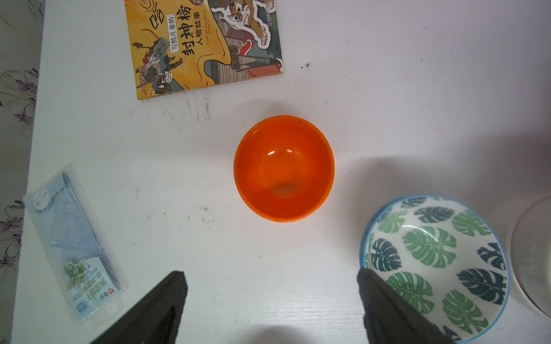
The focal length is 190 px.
### What's the actual width across the orange bowl at [284, 164] (centimeters)? Roughly is fine.
11

### Given the book at [201, 43] and the green leaf bowl at [431, 247], return the one closer to the camera.
green leaf bowl

